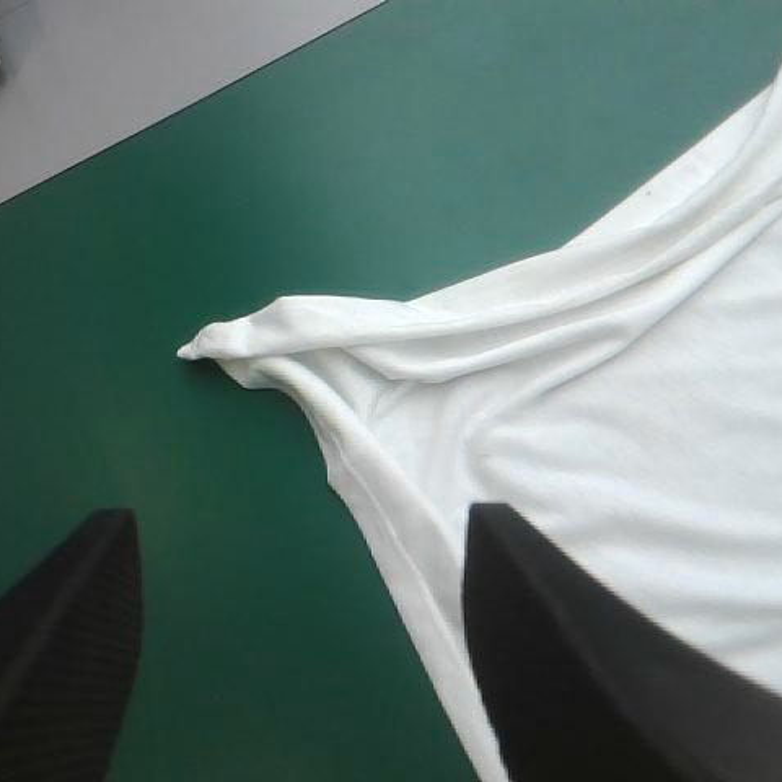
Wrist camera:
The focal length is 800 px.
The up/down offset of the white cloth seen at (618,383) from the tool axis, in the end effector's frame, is 99 mm down.
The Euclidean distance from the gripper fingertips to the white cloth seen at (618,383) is 360 mm.
